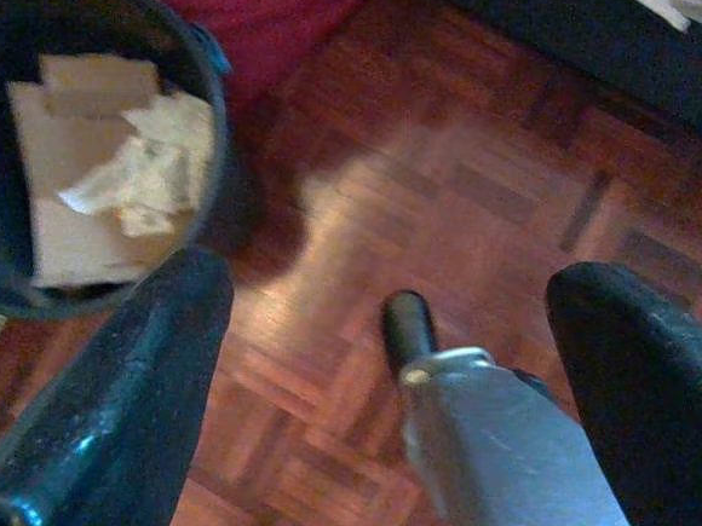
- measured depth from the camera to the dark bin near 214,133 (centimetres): 40.1
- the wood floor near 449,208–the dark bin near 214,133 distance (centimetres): 36.0
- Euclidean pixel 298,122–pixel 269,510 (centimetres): 52.6
